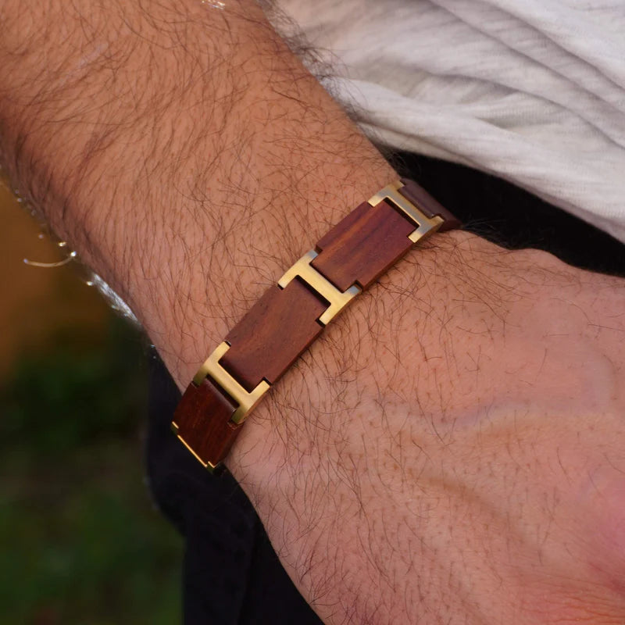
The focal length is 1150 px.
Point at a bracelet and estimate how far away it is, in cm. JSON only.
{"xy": [301, 314], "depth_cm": 22.1}
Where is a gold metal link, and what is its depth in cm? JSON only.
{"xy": [319, 286], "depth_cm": 22.2}
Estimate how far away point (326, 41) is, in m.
0.27
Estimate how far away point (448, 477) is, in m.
0.22
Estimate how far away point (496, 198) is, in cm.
26.6
